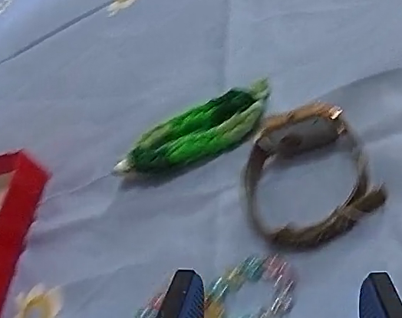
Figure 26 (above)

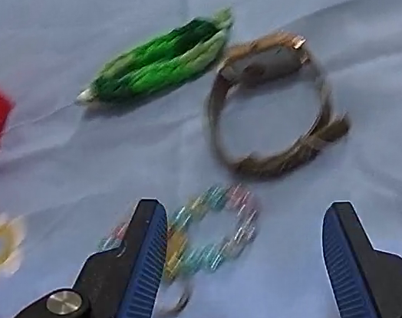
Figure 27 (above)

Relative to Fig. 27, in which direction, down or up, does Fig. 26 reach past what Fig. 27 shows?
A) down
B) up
B
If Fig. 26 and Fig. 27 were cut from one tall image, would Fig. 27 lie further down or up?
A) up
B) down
B
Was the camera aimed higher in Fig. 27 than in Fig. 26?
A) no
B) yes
A
